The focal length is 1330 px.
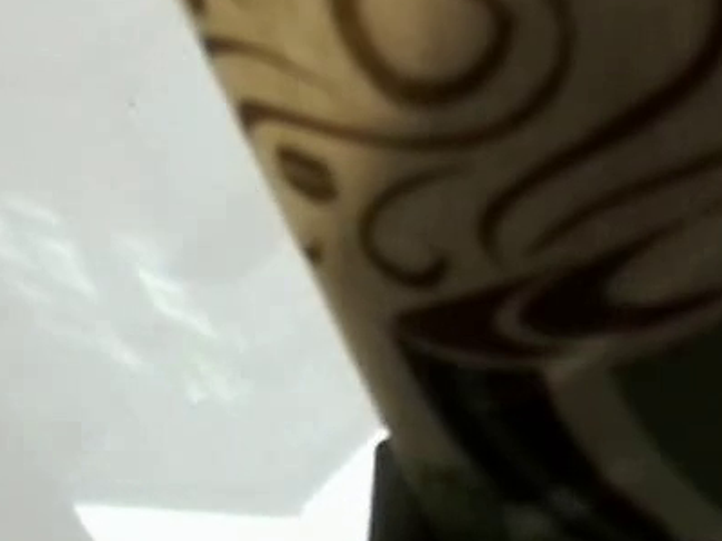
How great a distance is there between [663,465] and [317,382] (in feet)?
2.805

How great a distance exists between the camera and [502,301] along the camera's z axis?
0.096 m

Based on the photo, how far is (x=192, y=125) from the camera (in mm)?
853

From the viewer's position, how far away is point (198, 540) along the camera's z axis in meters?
1.054

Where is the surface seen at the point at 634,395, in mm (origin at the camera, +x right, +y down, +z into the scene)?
(21, 10, 102)

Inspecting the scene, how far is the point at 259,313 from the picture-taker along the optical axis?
0.930m

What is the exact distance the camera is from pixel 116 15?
0.819 metres

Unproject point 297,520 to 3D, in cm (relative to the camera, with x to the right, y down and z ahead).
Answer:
(-4.9, 19.6, 103.3)

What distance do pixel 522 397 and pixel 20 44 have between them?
78.2 centimetres

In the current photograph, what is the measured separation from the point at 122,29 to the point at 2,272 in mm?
215

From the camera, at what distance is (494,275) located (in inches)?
3.71

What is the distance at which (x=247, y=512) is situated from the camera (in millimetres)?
1035

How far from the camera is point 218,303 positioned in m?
0.928

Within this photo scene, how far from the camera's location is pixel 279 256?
90.2 cm

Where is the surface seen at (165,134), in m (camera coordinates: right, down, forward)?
(-0.124, -0.086, 0.858)
